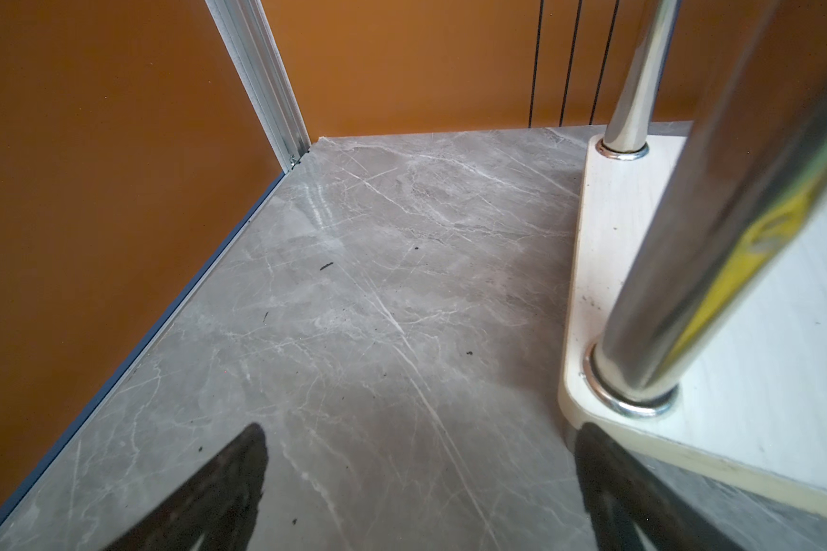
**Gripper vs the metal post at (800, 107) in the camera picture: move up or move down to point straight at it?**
Up, toward the metal post at (800, 107).

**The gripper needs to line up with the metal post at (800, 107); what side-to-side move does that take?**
5.7 cm right to line up with the metal post at (800, 107).

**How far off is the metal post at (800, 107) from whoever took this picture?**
About 4.7 cm.

